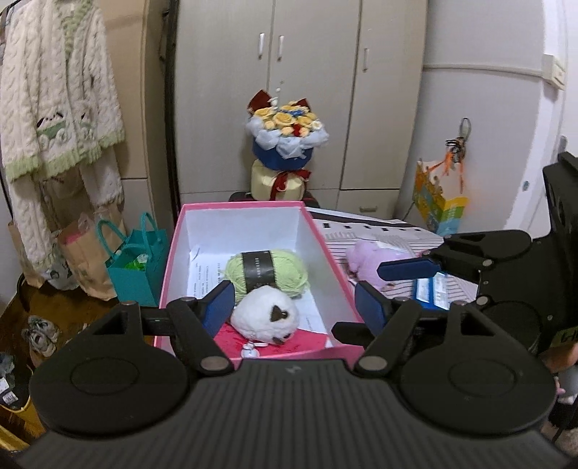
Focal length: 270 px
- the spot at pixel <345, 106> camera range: 1.031 metres
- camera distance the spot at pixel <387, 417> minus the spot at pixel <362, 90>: -0.965 metres
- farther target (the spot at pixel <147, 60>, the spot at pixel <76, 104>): The spot at pixel <147, 60>
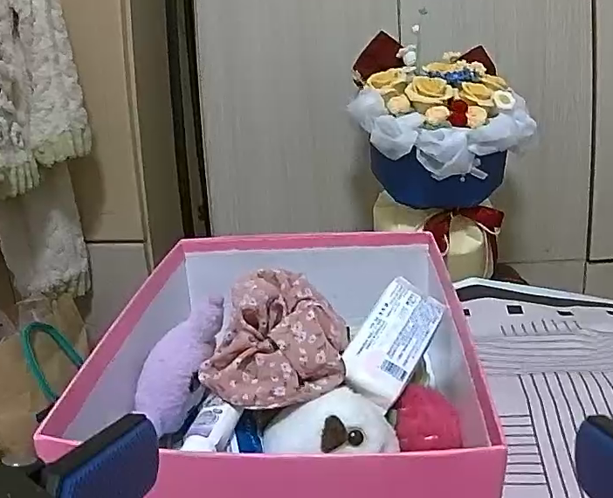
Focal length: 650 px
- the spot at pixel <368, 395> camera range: 0.374 metres
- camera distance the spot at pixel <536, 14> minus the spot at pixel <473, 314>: 0.411 metres
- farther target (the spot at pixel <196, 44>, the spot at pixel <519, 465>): The spot at pixel <196, 44>
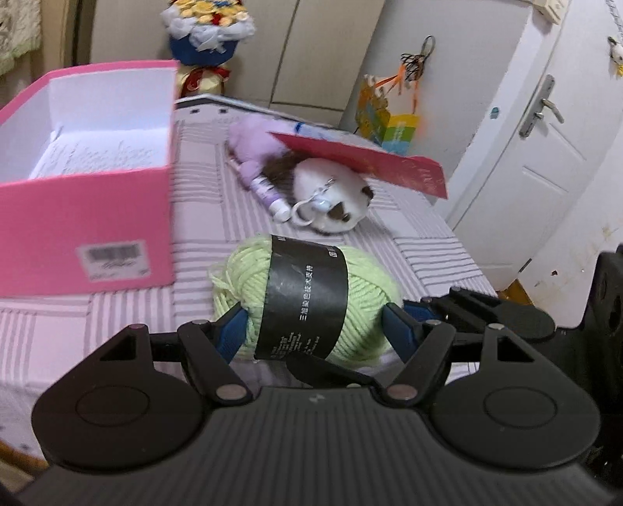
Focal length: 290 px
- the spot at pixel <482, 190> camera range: 0.795 metres
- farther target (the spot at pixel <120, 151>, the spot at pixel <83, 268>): The spot at pixel <120, 151>
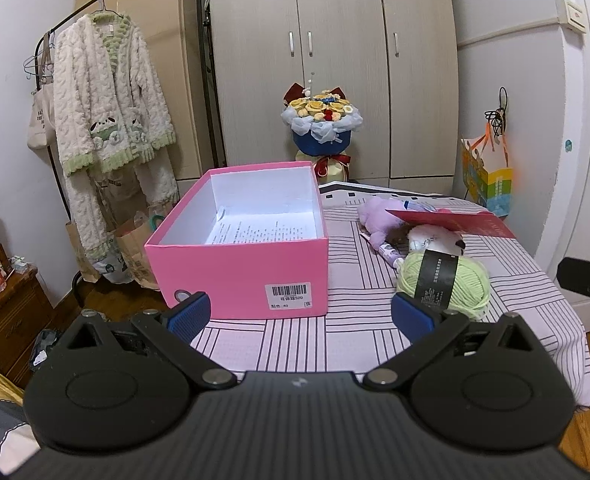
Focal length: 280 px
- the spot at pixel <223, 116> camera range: 1.059 metres
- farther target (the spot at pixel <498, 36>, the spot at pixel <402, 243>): The spot at pixel <498, 36>
